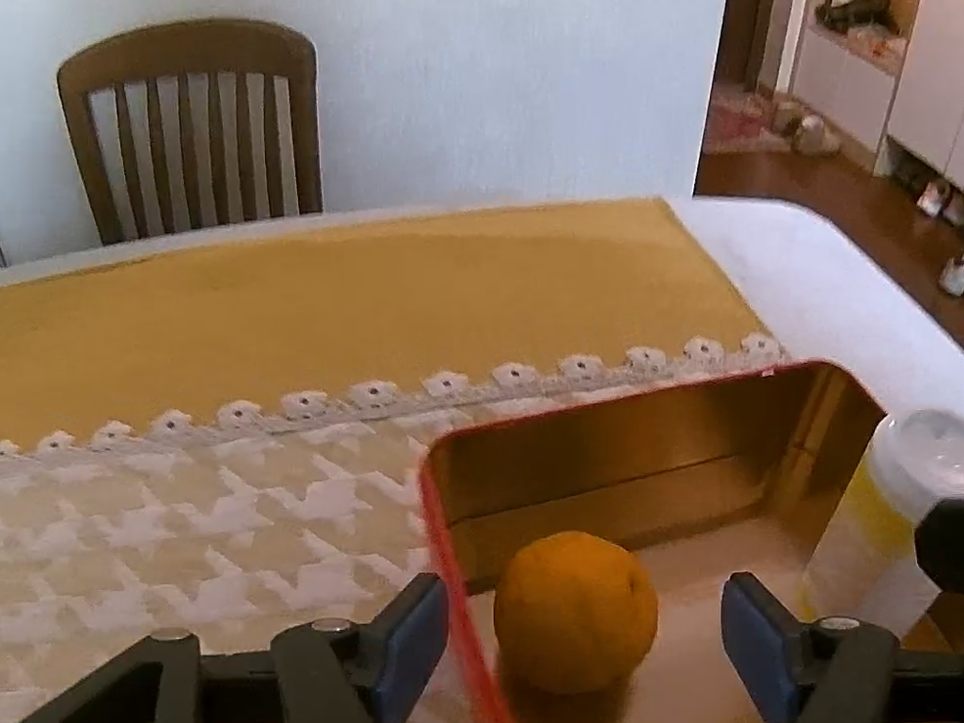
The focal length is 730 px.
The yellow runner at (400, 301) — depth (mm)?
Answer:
403 mm from the camera.
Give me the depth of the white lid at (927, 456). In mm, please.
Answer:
189 mm.
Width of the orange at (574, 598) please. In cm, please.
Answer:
I'd estimate 5.2 cm.
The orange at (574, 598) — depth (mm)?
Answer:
Somewhere near 216 mm.
